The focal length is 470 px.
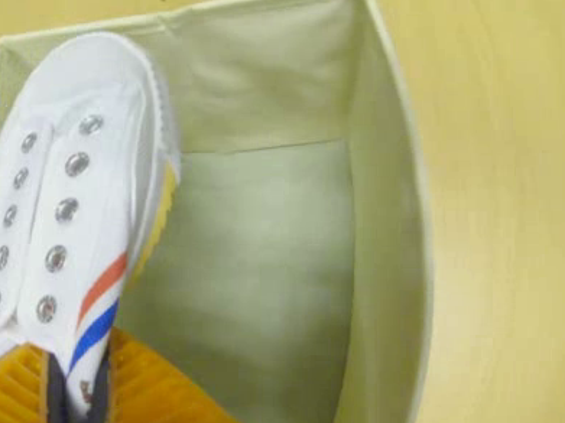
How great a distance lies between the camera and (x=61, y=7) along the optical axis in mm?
420

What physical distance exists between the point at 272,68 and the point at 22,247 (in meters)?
0.17

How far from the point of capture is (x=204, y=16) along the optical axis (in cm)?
19.7

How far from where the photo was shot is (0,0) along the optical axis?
443 mm

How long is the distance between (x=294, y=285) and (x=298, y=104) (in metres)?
0.13

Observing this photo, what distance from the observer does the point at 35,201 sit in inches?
5.20

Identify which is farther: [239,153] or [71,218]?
[239,153]

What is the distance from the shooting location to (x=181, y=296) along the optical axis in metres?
0.31

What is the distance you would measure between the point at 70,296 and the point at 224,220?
0.21 metres

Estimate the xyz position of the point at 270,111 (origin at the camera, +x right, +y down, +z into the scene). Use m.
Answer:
(-0.006, -0.070, 0.290)

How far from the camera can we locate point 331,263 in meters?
0.32

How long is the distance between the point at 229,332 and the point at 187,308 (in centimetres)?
3.6

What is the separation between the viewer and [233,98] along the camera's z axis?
26.8 cm

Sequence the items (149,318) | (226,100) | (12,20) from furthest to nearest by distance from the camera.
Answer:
(12,20), (149,318), (226,100)

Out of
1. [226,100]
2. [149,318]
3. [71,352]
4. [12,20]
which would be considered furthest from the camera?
[12,20]

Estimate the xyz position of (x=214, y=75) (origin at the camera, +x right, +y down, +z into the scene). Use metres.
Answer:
(-0.034, -0.084, 0.243)

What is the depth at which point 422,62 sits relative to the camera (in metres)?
0.37

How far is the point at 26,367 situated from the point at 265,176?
0.814 feet

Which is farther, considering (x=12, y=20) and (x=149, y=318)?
(x=12, y=20)

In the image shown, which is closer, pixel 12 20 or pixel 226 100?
pixel 226 100

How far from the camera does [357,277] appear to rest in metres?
0.30

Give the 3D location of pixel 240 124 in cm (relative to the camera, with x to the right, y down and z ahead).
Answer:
(-2.7, -6.5, 30.3)

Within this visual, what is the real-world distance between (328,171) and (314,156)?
16mm
